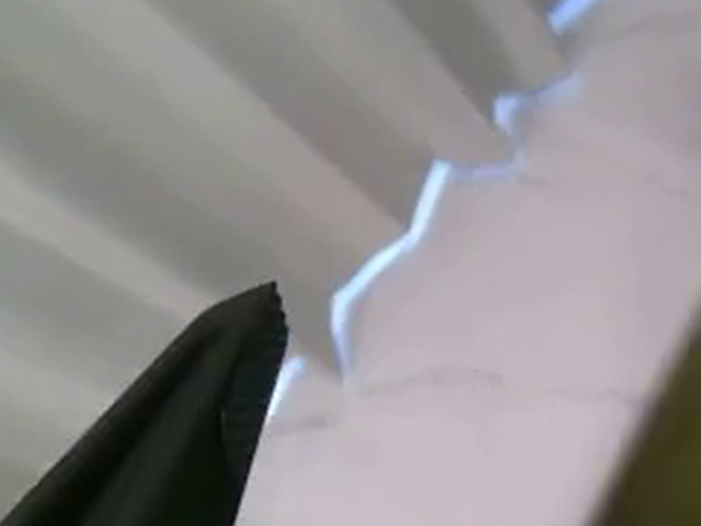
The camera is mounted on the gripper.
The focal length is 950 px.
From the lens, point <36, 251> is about 1.195m away.
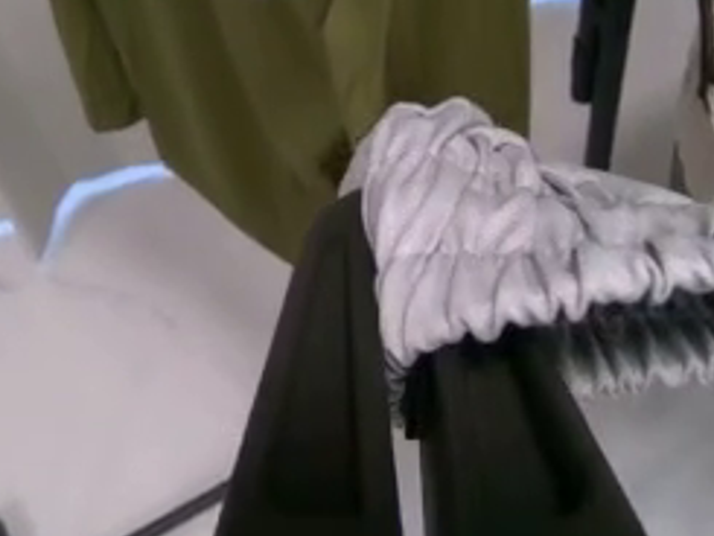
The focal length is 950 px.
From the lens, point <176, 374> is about 1.247m away.
